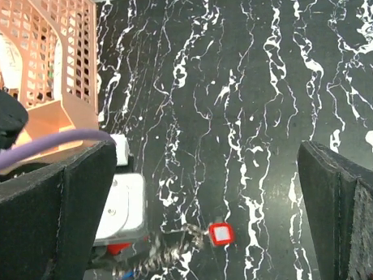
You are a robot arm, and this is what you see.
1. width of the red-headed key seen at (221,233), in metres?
0.04 m
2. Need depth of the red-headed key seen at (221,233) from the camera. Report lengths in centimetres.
42 cm
